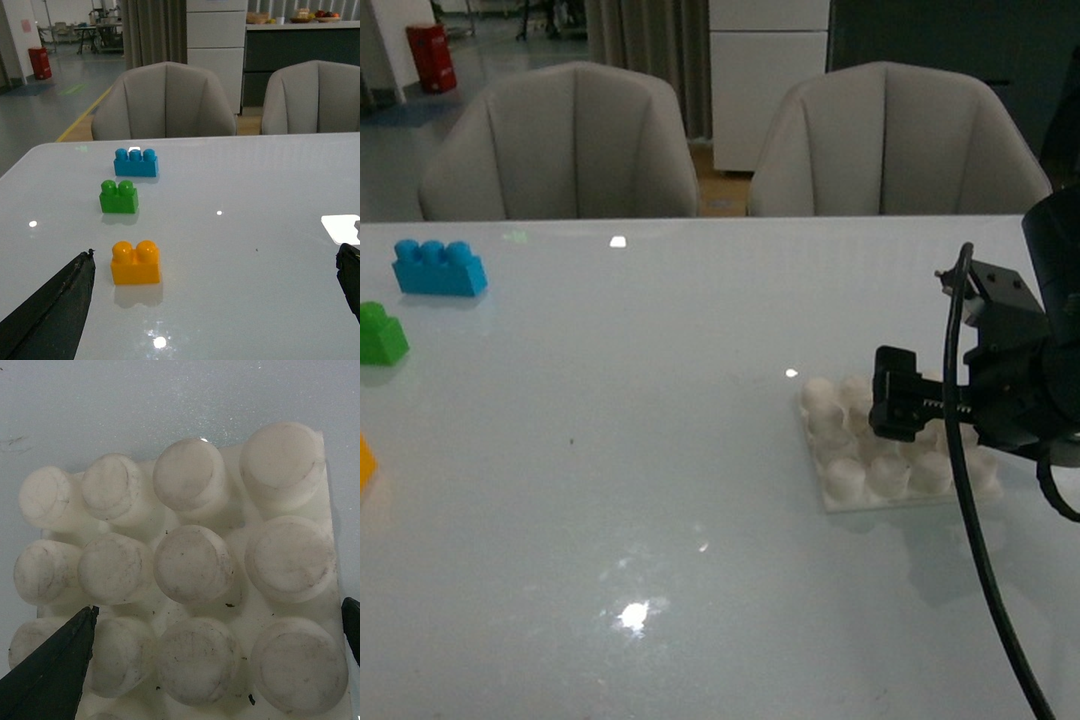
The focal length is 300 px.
Compute the distance from the fingertips to the yellow block seen at column 135, row 263. Measure in inches. Leave out the unit.
12.3
